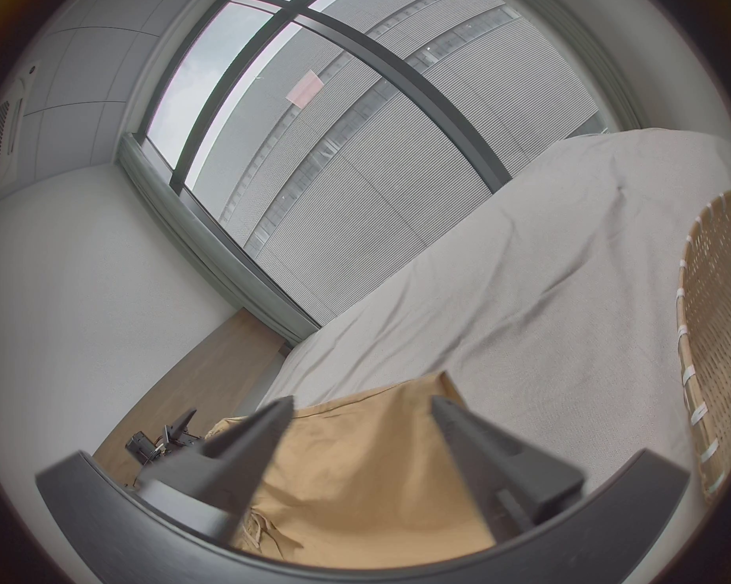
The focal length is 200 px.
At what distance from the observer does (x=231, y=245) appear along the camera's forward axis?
1.23 meters

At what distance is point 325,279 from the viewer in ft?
4.22

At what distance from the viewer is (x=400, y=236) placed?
1092 millimetres

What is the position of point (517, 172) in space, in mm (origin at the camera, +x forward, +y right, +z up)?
(744, 717, 564)

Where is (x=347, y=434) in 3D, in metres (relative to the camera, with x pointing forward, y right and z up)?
(0.183, -0.018, -0.147)

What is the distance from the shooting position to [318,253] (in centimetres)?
122.3

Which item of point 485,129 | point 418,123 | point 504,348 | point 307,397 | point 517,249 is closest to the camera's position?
point 504,348

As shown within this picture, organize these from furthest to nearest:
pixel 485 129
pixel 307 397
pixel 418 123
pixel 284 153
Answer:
pixel 284 153, pixel 418 123, pixel 485 129, pixel 307 397

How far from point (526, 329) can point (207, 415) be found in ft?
4.09

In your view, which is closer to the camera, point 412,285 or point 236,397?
point 412,285

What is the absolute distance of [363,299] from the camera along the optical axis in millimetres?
1073

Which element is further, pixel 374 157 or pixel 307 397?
pixel 374 157

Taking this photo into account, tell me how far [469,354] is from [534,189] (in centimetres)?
60.0

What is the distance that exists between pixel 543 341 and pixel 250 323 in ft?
4.86

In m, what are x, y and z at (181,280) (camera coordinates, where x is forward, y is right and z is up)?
(1.077, -1.240, 0.079)

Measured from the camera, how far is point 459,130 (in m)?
0.71

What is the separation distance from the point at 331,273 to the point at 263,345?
0.66 m

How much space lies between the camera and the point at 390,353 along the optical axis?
0.48 metres

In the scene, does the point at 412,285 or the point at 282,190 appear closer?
the point at 412,285

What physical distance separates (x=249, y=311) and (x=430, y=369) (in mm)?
1313

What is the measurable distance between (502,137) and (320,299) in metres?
1.38

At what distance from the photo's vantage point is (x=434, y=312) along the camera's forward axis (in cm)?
47.3

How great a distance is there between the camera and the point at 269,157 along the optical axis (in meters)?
1.01
